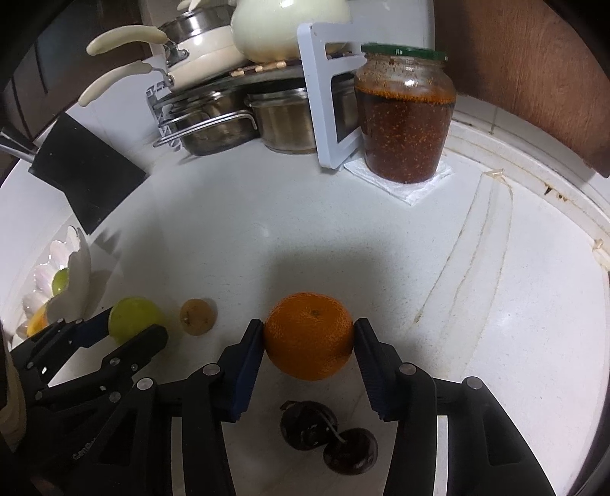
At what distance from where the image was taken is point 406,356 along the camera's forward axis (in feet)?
0.427

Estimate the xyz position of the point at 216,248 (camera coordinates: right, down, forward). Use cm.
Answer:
(-8.7, -1.3, 21.0)

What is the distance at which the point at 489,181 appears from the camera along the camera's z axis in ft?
0.716

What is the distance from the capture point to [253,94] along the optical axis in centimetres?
23.8

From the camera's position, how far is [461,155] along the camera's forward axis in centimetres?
25.7

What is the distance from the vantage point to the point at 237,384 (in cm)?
7.1

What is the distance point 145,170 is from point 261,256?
1.387 ft

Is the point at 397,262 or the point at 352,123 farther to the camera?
the point at 352,123

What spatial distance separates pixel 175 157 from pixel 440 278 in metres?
0.495

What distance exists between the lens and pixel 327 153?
0.218m

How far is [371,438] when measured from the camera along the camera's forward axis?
89 mm

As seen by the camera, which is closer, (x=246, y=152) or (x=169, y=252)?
(x=169, y=252)

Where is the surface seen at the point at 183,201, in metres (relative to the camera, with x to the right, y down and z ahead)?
(-0.168, -0.082, 0.276)

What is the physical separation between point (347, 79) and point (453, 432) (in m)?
0.286

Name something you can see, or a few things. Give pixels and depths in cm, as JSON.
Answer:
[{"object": "orange", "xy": [309, 336], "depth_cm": 10.0}]

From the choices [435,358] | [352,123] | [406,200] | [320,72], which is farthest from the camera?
[352,123]

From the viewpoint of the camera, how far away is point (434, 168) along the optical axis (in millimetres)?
211

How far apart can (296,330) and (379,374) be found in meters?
0.042
